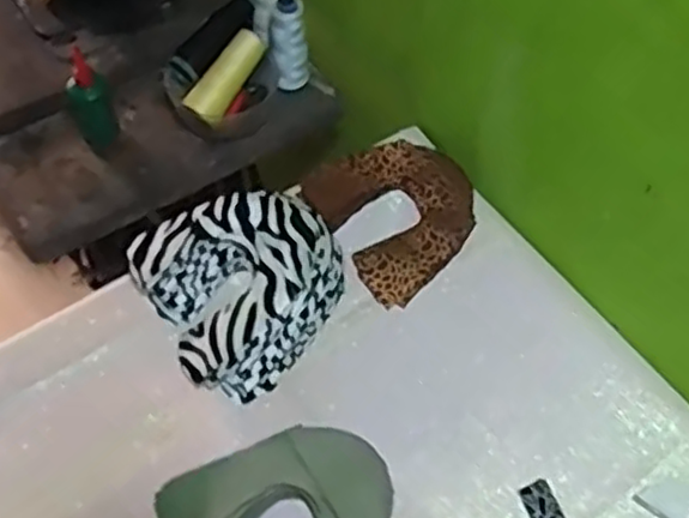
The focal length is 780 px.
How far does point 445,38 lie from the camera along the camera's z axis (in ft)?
2.45

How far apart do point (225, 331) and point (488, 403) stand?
0.24 metres

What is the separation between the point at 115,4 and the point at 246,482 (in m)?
0.58

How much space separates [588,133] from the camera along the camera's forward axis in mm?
651

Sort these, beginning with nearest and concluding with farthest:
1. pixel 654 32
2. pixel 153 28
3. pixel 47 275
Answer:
1. pixel 654 32
2. pixel 153 28
3. pixel 47 275

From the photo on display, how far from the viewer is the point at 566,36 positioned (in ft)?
2.04

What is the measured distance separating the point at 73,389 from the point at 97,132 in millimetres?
284

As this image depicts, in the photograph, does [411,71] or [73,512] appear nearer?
[73,512]

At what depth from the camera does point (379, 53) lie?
84.5 centimetres

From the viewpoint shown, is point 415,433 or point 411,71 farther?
point 411,71

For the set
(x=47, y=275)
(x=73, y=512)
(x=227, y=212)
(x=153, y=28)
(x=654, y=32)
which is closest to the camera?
(x=654, y=32)

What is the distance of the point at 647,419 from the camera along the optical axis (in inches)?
27.50

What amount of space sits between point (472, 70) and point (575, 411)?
0.33 m

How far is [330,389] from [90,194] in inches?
13.32

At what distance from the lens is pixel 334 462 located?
62.4 cm

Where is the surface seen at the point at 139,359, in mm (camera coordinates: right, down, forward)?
(-187, 91, 714)

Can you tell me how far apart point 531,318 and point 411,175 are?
0.19m

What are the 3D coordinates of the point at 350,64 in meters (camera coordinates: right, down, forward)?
(0.007, -0.228, 0.902)

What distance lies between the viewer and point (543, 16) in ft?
2.07

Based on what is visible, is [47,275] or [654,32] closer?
[654,32]

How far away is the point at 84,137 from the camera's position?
84.0 centimetres

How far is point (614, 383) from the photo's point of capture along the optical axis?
2.364 feet

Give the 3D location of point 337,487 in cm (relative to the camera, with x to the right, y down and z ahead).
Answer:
(-0.6, 17.8, 61.6)
